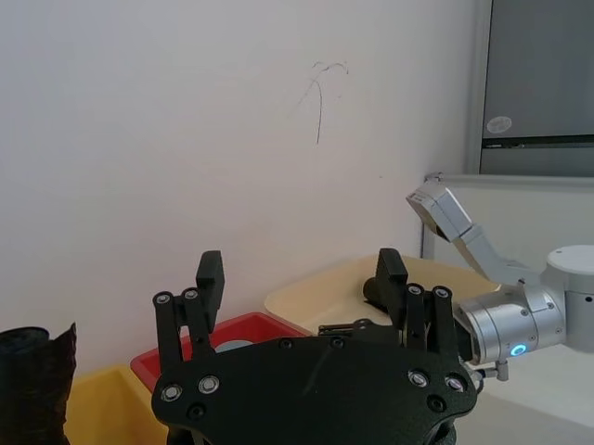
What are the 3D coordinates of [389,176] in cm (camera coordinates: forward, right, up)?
(83.4, 20.9, 11.4)

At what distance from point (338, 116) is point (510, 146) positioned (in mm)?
640

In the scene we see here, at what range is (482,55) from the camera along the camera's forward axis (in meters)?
1.033

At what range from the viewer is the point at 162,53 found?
0.442 metres

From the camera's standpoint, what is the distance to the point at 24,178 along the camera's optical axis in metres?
0.364

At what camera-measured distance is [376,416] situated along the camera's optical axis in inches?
3.60

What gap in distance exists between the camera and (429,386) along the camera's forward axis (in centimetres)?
9.9

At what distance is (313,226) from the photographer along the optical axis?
676 mm

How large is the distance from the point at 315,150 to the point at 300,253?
186 mm

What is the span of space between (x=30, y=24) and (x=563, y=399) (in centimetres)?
70.1

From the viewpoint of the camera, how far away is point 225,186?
530 mm

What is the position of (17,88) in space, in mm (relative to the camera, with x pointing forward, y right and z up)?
(351, -271, 134)

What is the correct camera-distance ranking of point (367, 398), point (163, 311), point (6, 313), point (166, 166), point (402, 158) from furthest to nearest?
1. point (402, 158)
2. point (166, 166)
3. point (6, 313)
4. point (163, 311)
5. point (367, 398)

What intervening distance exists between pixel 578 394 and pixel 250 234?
1.548 ft

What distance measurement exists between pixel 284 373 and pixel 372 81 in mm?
738

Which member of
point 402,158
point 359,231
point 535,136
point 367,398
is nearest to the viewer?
point 367,398

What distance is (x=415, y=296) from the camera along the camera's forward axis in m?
0.147

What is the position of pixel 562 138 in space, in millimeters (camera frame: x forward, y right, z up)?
(957, 701, 234)

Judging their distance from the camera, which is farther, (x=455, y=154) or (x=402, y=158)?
(x=455, y=154)

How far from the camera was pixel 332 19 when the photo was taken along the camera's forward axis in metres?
0.640

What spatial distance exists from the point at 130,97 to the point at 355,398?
435mm

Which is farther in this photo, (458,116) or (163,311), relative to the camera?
(458,116)

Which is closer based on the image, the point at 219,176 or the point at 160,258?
the point at 160,258
